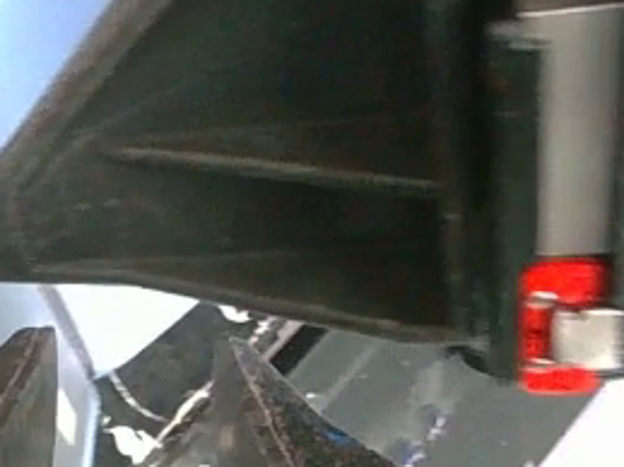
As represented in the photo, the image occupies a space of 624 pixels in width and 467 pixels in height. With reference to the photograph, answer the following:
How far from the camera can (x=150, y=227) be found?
0.14 m

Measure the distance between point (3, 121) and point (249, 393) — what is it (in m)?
0.09

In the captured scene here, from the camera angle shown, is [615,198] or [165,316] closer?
[615,198]

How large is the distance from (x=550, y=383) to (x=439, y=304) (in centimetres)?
1.7

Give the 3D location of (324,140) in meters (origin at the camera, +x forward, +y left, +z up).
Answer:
(0.121, -0.001, 0.012)

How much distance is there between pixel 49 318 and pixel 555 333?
11.8 cm

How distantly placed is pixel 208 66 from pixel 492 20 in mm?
40

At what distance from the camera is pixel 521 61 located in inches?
3.61

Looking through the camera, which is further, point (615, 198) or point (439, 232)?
point (439, 232)

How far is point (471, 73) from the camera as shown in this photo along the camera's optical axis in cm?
10.2

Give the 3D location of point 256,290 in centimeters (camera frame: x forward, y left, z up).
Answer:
(13.5, 0.8, -0.8)

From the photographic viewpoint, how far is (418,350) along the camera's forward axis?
0.31 m

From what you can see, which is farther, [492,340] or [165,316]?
[165,316]

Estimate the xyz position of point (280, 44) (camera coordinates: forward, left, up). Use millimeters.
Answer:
(117, 4, 23)

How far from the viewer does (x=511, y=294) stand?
4.26 inches

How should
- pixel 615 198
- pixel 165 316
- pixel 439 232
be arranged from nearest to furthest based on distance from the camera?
1. pixel 615 198
2. pixel 439 232
3. pixel 165 316

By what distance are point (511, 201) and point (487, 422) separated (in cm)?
25.1

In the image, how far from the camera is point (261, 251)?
0.453 feet

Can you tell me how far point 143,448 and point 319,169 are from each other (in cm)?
13.4

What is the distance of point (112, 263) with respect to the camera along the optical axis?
5.61 inches

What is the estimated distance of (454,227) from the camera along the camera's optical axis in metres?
0.11

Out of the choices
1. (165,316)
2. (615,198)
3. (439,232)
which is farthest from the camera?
(165,316)

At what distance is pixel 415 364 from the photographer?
0.31m
